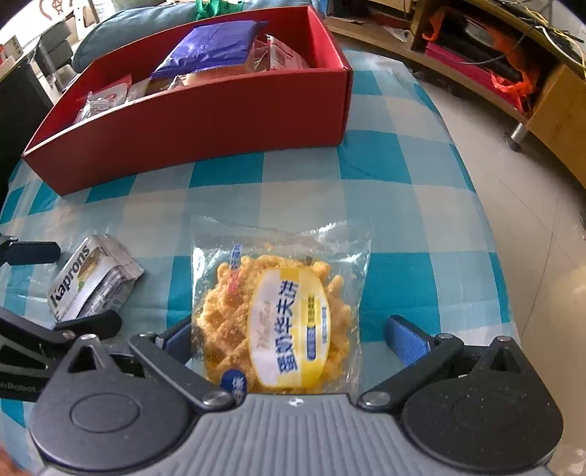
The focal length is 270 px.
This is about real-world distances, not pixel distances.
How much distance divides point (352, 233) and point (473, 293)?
0.327 feet

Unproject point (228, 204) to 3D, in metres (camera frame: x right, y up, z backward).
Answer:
(-0.046, 0.035, -0.181)

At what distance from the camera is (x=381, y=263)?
164 mm

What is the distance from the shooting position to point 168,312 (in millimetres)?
151

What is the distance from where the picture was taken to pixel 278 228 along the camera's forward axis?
0.569 ft

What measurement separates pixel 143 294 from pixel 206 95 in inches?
5.23

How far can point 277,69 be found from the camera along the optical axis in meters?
0.180

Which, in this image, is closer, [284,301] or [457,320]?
[284,301]

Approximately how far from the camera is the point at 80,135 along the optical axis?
142mm

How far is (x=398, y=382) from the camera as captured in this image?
0.208 ft

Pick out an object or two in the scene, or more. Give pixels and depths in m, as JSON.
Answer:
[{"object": "checked cloth", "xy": [403, 183], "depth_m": 0.189}, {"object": "waffle bag", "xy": [280, 311], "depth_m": 0.111}]

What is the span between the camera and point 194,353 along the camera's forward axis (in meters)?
0.109

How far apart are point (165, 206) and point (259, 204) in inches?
2.79

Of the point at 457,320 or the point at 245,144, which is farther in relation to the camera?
the point at 245,144

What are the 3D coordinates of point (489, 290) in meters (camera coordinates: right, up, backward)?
(0.138, -0.025, -0.158)

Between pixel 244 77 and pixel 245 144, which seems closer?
pixel 244 77

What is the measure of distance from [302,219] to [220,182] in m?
0.067

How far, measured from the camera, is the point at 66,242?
0.175m
